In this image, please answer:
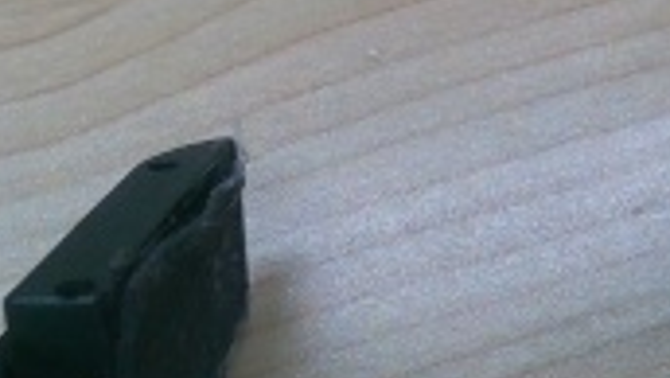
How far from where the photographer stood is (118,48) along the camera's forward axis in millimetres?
129

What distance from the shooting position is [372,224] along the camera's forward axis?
0.112 meters

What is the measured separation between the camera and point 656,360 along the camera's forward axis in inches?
3.92

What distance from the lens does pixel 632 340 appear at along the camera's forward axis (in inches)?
3.98

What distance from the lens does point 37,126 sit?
0.124m

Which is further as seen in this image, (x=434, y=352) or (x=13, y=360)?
(x=434, y=352)

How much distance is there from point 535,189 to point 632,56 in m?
0.027

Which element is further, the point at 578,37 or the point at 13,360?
the point at 578,37

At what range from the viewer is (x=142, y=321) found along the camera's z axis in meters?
0.071

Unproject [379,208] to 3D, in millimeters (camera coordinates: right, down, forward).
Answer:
(6, 3, 113)

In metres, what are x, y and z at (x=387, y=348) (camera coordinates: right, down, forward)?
(0.007, 0.019, 0.104)

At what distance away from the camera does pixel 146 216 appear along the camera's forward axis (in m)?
0.078

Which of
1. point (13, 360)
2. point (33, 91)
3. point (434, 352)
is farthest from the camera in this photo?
point (33, 91)

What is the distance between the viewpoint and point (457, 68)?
12.2 centimetres

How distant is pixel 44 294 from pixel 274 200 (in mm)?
50

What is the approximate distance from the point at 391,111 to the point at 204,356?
0.050 metres

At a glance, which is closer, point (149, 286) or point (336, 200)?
point (149, 286)

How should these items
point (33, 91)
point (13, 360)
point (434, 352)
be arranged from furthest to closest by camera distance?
1. point (33, 91)
2. point (434, 352)
3. point (13, 360)

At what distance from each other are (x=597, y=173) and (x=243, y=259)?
1.97 inches

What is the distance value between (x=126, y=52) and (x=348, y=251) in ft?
0.153

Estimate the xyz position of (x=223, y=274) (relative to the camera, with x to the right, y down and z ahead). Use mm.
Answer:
(-11, 8, 87)

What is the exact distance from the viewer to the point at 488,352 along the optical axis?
0.102 m

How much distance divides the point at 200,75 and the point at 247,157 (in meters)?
0.016
